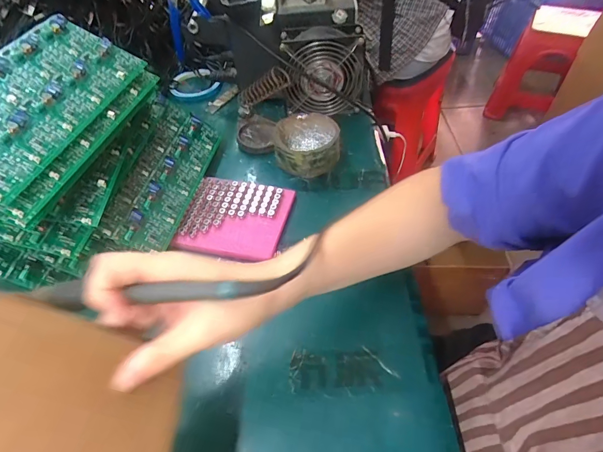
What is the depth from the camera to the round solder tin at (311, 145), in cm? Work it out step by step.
Edge pixels: (273, 145), (340, 145)
Actual size across the line of sight ≈ 9.1 cm
Apparent size = 340 − 273 = 67 px
Focal length ≈ 370 px
Depth = focal length × actual size ÷ apparent size = 370 × 9.1 ÷ 67 = 50.3 cm
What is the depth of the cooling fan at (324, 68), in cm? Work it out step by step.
Edge pixels: (285, 90), (369, 90)
Actual size across the line of sight ≈ 12.3 cm
Apparent size = 369 − 285 = 84 px
Depth = focal length × actual size ÷ apparent size = 370 × 12.3 ÷ 84 = 54.2 cm
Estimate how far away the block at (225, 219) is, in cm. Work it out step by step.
Edge pixels: (187, 210), (284, 228)
Actual size across the line of sight ≈ 12.0 cm
Apparent size = √((284 − 187)² + (228 − 210)²) = 99 px
Depth = focal length × actual size ÷ apparent size = 370 × 12.0 ÷ 99 = 44.8 cm
